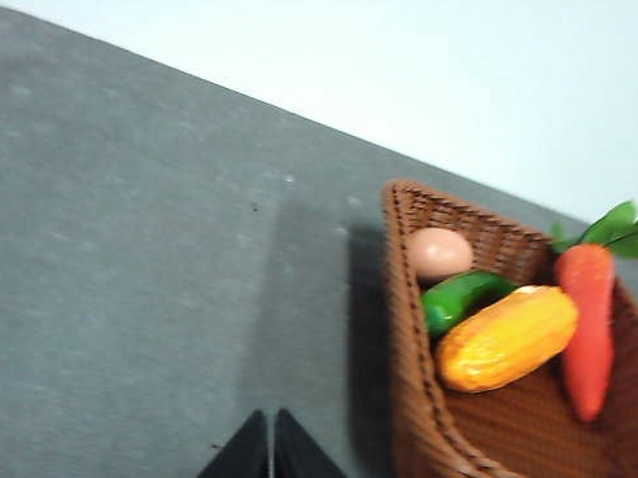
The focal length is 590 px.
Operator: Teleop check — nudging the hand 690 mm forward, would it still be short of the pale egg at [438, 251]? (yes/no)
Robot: No
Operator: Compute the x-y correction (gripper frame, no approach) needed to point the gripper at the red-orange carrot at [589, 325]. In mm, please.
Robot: 215 mm to the right, 96 mm down
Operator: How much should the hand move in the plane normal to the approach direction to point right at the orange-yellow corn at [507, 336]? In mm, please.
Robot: 136 mm to the right, 78 mm down
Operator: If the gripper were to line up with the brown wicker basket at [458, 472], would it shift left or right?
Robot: Right
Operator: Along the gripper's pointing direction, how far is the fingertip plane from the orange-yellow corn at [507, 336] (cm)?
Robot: 20.7 cm
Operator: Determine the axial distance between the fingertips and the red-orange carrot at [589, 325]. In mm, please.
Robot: 262 mm
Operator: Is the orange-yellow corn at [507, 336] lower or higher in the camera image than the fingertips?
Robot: Higher
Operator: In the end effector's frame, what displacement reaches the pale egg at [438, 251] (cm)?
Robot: 12.1 cm to the right, 5.7 cm down, 30.6 cm forward
